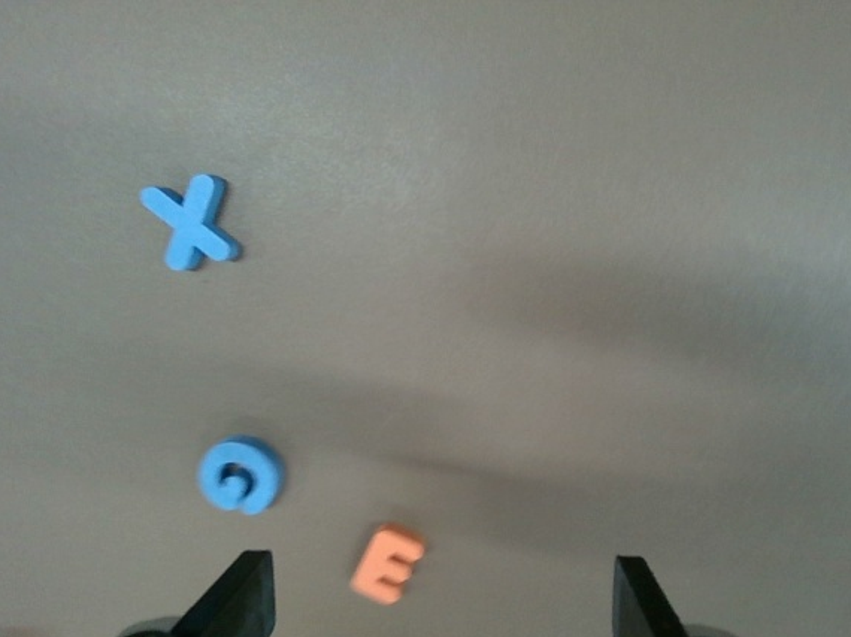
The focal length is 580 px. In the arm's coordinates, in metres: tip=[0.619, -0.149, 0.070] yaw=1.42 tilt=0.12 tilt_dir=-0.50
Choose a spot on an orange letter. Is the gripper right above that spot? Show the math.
Orange letter: pixel (394, 548)
Spot straight below the gripper: (463, 478)
Error right in the picture ≈ -0.029 m
Error up in the picture ≈ -0.029 m
Picture right, in the arm's axes = (cos(yaw), sin(yaw)) = (cos(1.42), sin(1.42)) = (0.150, 0.989)
Picture up, in the arm's axes = (-sin(yaw), cos(yaw)) = (-0.989, 0.150)
Move = error right × picture right + error up × picture up = -0.029 × (0.150, 0.989) + (-0.029) × (-0.989, 0.150) = (0.024, -0.033) m
New position = tip + move = (0.619, -0.149) + (0.024, -0.033) = (0.643, -0.182) m
Distance to move = √(0.024² + (-0.033)²) = 0.041 m
Lined up (within 0.02 m)? 0.041 ≥ 0.02, so no
